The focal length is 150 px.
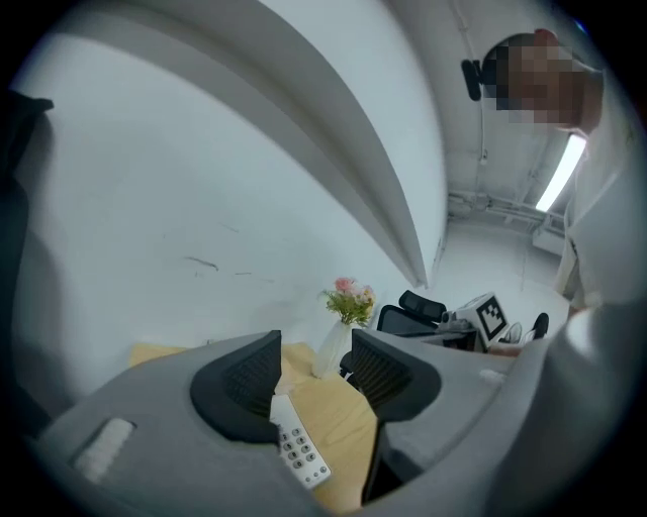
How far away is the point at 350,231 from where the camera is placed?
64.3 cm

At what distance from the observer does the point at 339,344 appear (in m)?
0.432

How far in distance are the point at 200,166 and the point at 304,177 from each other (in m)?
0.279

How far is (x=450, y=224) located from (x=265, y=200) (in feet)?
12.892

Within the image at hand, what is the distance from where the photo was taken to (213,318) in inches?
13.23

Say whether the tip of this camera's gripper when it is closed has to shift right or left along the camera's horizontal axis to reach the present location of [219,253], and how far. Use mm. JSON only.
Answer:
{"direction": "left", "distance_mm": 251}

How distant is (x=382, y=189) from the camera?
0.602 metres

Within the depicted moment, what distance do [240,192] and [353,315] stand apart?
17.51 inches

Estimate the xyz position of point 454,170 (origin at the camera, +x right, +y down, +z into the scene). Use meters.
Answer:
(2.054, -1.372, 1.749)

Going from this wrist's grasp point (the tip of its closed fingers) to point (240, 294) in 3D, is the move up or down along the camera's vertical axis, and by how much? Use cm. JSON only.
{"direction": "down", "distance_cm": 4.6}

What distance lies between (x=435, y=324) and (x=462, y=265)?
2.622 metres

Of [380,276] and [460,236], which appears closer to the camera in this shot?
[380,276]

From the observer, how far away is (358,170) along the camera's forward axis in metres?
0.553

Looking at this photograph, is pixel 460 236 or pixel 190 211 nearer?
pixel 190 211

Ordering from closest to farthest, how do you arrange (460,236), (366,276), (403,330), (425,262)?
(366,276) → (403,330) → (425,262) → (460,236)

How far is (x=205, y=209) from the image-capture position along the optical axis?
0.907 feet

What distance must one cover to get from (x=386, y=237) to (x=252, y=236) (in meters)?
0.815

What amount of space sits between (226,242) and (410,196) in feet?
2.453

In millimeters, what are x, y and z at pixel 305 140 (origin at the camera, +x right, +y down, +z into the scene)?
(-51, -352, 392)

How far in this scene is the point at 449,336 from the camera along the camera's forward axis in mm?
168

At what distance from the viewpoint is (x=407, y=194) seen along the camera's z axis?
1.936ft

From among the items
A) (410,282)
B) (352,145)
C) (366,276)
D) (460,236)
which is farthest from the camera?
(460,236)

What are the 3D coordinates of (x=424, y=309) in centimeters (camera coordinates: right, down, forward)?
(76.5, 39.4, 100.0)

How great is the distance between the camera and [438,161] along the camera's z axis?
111.6 cm

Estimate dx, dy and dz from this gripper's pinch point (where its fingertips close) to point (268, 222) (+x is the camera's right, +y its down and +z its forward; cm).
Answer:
(-15.3, -14.7, 27.9)

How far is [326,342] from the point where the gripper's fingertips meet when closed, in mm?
407

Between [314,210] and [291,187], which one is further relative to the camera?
[314,210]
